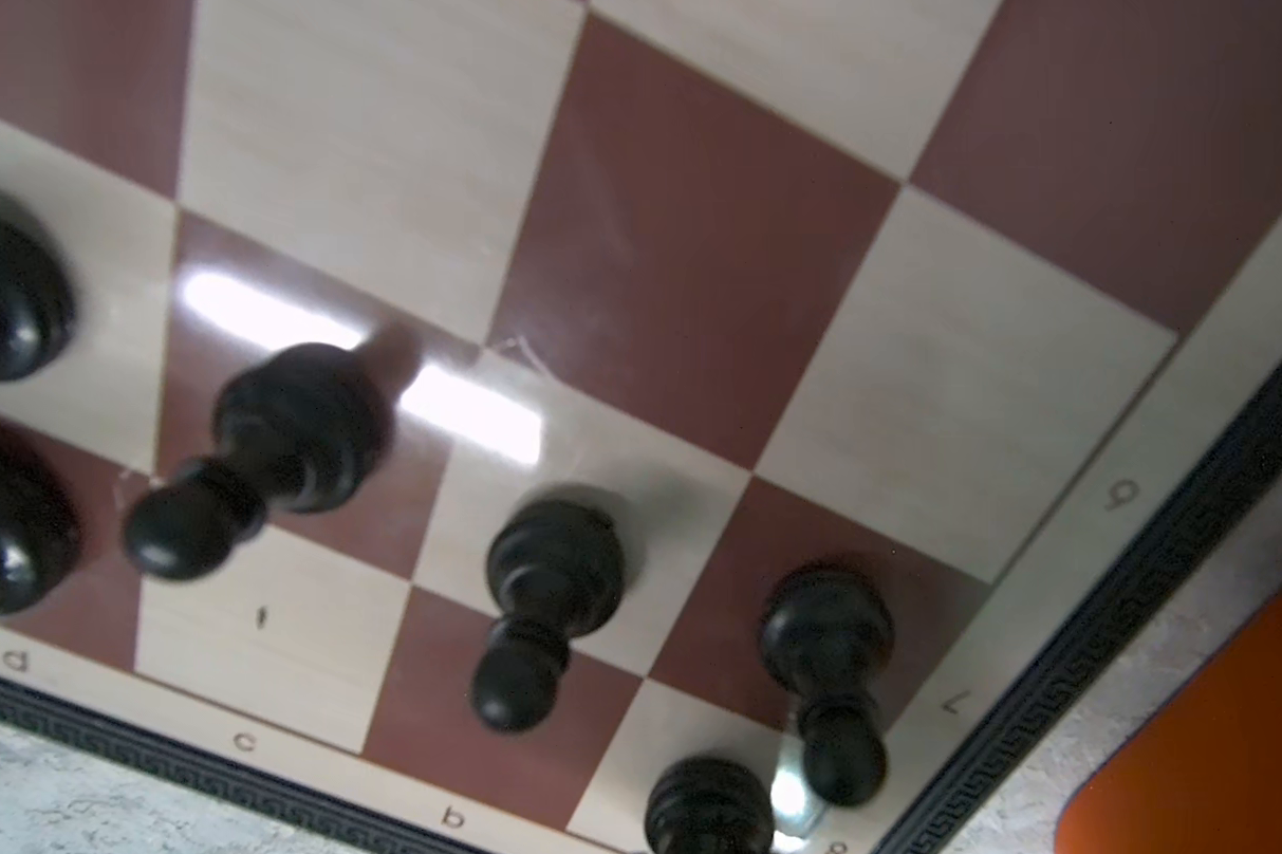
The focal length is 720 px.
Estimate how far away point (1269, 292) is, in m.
0.068
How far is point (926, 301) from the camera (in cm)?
7.0
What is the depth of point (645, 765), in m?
0.099
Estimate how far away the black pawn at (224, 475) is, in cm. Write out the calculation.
Real size ≈ 2.6 cm
Edges: (123, 532), (376, 392)
Size in the image = sqrt((376 - 123)^2 + (532 - 392)^2) = 289 px
Depth = focal length * real size / size in the image = 720 * 2.6 / 289 = 6.5 cm
